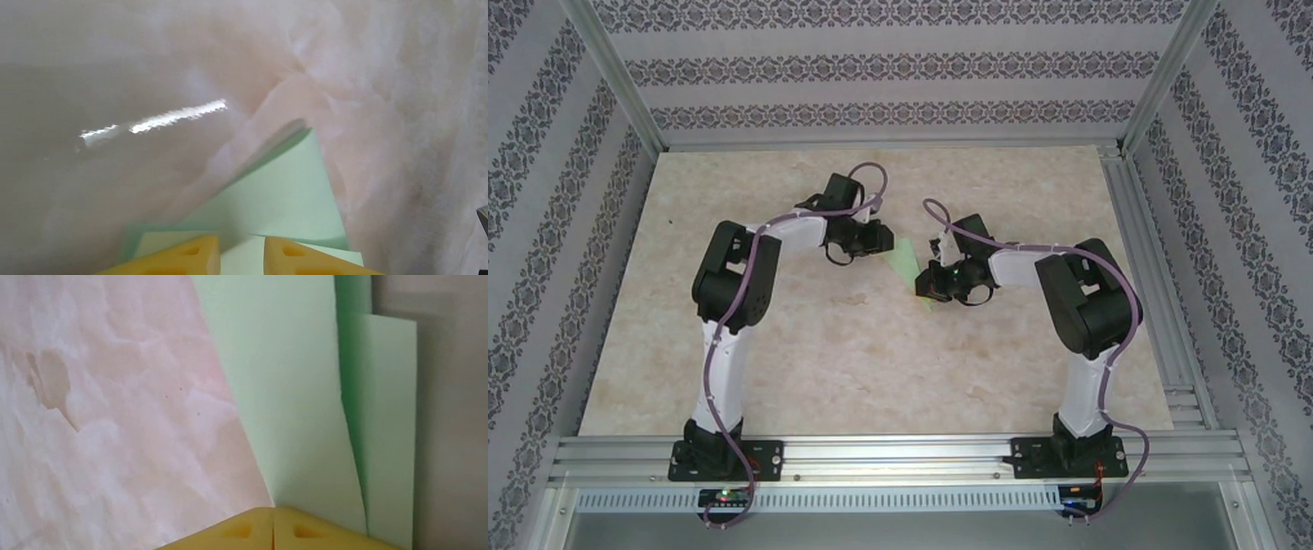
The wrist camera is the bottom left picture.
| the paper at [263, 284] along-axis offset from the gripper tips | 1.2cm. |
